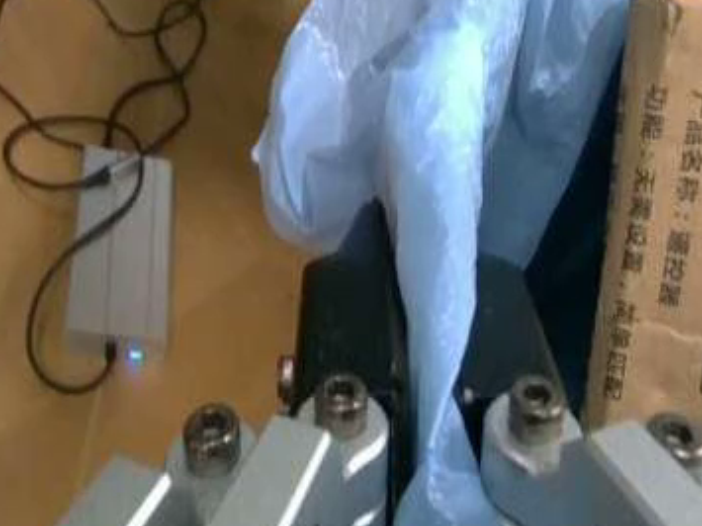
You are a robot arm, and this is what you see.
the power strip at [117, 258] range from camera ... 0.907 m
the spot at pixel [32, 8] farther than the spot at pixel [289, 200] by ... 0.937 m
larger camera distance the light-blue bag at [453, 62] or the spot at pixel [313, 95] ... the spot at pixel [313, 95]
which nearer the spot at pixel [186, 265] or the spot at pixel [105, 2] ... the spot at pixel [186, 265]
